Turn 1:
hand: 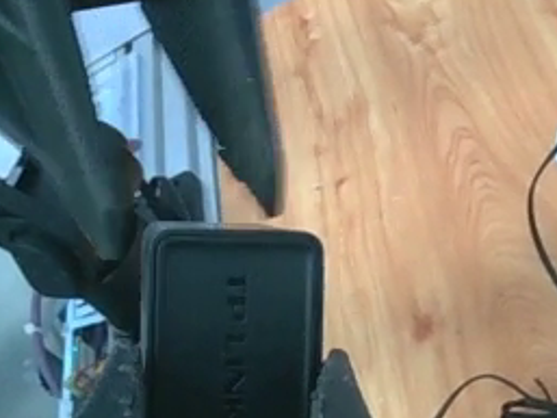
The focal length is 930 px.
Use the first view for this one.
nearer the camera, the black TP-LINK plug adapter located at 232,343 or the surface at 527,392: black TP-LINK plug adapter located at 232,343
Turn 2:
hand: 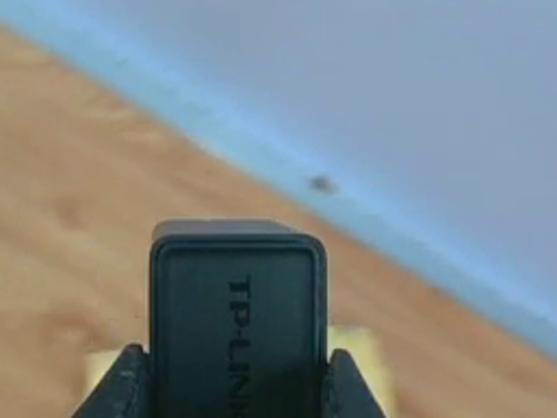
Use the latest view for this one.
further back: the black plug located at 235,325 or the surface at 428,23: surface at 428,23
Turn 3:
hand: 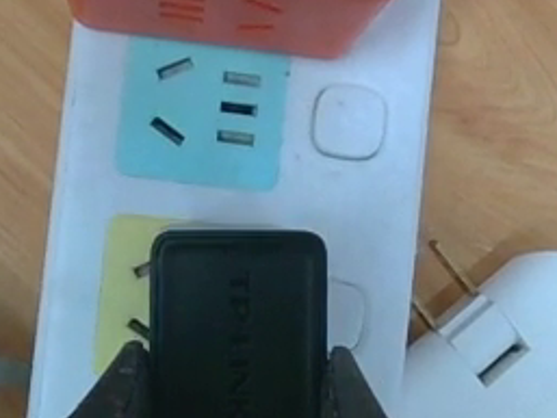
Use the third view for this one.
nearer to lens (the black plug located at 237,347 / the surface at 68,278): black plug located at 237,347
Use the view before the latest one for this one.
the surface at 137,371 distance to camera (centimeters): 12.7
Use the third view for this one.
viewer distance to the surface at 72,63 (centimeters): 19.4
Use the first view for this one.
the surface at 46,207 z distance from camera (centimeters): 48.7
